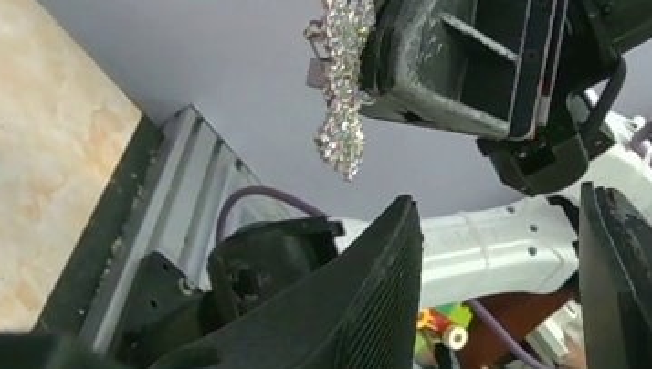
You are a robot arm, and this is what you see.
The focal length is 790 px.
### What's the range from the camera to pixel (525, 53) in millimetres? No need to be exact.
240 mm.

### Estimate how far pixel (57, 101) lies from pixel (462, 218) in the physical scene. (Unit: millimetres) No need to be exact.
314 mm.

### how far away is pixel (313, 240) from the camera in this shot
(Unit: millimetres) No need to be exact.
510 mm.

